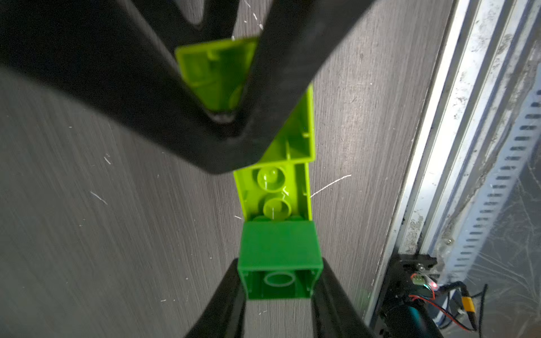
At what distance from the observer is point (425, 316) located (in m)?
0.258

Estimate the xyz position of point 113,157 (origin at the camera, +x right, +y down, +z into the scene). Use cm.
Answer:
(-18.3, -0.6, 21.3)

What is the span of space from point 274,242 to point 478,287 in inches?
15.24

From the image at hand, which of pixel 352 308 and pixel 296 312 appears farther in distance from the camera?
pixel 296 312

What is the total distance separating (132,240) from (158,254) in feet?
0.129

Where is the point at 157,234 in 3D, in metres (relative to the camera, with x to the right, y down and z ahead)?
(-0.158, 0.090, 0.253)

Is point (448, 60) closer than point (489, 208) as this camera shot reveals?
Yes

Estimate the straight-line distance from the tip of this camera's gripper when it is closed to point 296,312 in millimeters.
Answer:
281

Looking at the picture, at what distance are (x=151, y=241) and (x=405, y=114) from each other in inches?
13.47

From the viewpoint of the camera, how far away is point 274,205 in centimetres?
8.5

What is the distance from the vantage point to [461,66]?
178 millimetres

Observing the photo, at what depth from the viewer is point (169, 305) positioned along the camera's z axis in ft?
1.003

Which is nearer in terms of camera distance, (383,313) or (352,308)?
(352,308)

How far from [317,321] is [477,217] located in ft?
0.968

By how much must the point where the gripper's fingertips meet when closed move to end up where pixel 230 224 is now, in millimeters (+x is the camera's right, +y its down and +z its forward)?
(-58, 25, 150)

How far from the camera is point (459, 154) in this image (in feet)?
0.684

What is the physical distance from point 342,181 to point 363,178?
2.4 cm

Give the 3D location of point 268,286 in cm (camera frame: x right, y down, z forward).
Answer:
(-0.3, 5.2, 8.5)

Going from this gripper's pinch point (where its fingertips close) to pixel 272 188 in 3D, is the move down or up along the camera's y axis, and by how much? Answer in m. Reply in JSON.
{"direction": "up", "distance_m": 0.040}

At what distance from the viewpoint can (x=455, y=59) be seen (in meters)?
0.176

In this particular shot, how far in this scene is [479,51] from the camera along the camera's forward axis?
6.81 inches

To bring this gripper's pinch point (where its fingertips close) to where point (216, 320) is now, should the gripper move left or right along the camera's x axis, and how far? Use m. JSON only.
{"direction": "left", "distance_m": 0.020}

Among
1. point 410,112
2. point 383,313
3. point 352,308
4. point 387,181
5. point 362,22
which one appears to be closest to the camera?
point 352,308

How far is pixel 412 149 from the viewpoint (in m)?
0.209

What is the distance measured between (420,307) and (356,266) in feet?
0.320

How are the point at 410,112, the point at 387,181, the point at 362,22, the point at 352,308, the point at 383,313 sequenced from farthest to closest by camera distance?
the point at 383,313 → the point at 387,181 → the point at 410,112 → the point at 362,22 → the point at 352,308

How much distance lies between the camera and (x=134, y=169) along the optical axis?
21.8cm
